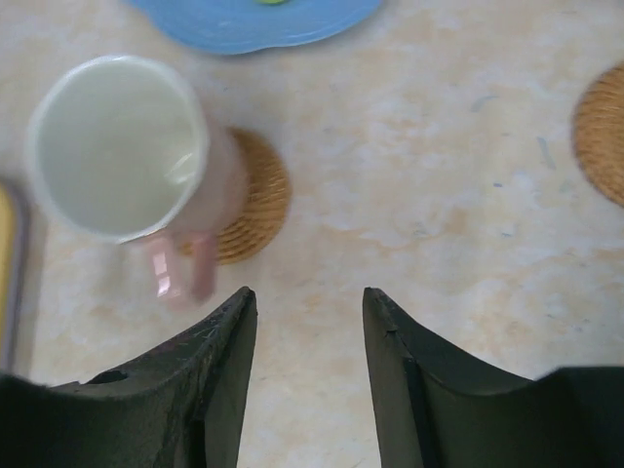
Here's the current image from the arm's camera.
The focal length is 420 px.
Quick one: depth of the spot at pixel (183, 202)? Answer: Approximately 18.1 centimeters
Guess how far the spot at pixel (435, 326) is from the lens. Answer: Approximately 28.2 centimeters
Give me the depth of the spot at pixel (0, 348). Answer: Approximately 30.4 centimeters
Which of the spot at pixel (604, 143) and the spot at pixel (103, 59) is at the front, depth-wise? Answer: The spot at pixel (103, 59)
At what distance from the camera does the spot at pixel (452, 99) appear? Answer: Approximately 29.0 centimeters
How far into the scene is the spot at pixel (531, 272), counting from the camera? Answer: Approximately 27.7 centimeters
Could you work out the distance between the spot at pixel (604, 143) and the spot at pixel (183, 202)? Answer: Approximately 27.0 centimeters
